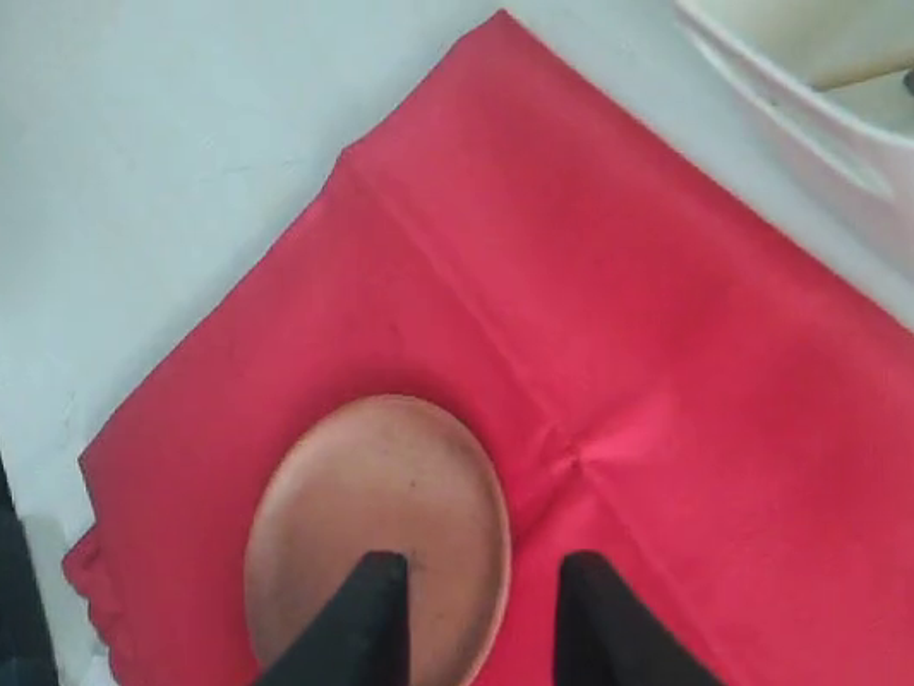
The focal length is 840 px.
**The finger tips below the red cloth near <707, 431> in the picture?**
yes

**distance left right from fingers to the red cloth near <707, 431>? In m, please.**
0.087 m right

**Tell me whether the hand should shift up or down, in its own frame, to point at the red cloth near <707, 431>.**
down

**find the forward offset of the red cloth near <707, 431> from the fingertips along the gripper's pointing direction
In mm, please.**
191 mm

